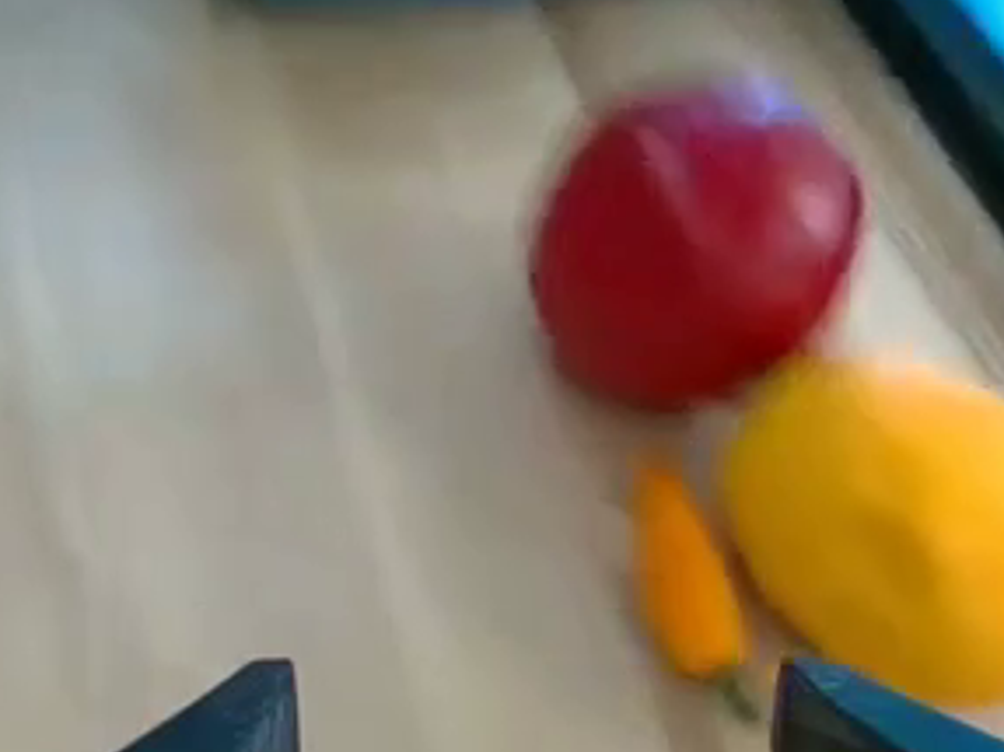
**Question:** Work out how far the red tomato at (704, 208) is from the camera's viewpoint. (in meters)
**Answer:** 0.217 meters

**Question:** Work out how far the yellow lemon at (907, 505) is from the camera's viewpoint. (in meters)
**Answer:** 0.194 meters

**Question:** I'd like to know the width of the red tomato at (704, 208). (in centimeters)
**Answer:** 6.9 centimeters

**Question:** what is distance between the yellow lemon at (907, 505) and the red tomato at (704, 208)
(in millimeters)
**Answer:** 68 millimeters

